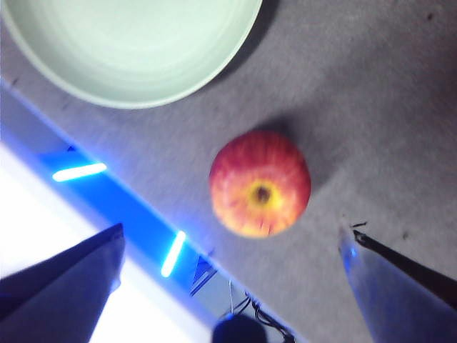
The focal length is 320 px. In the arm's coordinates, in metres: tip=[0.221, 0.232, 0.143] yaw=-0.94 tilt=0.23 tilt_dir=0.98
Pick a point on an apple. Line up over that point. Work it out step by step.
Apple: at (260, 182)
Going straight down, the gripper lands at: (242, 192)
Gap right in the picture ≈ 0.013 m
Gap up in the picture ≈ 0.007 m
Picture right, in the arm's axes = (cos(yaw), sin(yaw)) = (cos(-0.94), sin(-0.94)) = (0.590, -0.808)
Picture up, in the arm's axes = (-sin(yaw), cos(yaw)) = (0.808, 0.590)
Move = gap right · picture right + gap up · picture up = 0.013 · (0.590, -0.808) + 0.007 · (0.808, 0.590) = (0.013, -0.006) m
New position = tip + move = (0.221, 0.232) + (0.013, -0.006) = (0.234, 0.226) m
Distance to move = √(0.013² + (-0.006)²) = 0.014 m
Lined up before the move (within 0.02 m)? 0.014 < 0.02, so yes
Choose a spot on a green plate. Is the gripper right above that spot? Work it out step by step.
Green plate: at (136, 50)
Going straight down, the gripper lands at: (242, 192)
Gap right in the picture ≈ -0.088 m
Gap up in the picture ≈ 0.099 m
Picture right, in the arm's axes = (cos(yaw), sin(yaw)) = (cos(-0.94), sin(-0.94)) = (0.590, -0.808)
Picture up, in the arm's axes = (-sin(yaw), cos(yaw)) = (0.808, 0.590)
Move = gap right · picture right + gap up · picture up = -0.088 · (0.590, -0.808) + 0.099 · (0.808, 0.590) = (0.028, 0.130) m
New position = tip + move = (0.221, 0.232) + (0.028, 0.130) = (0.249, 0.362) m
Distance to move = √(0.028² + 0.130²) = 0.133 m
Lined up (within 0.02 m)? 0.133 ≥ 0.02, so no
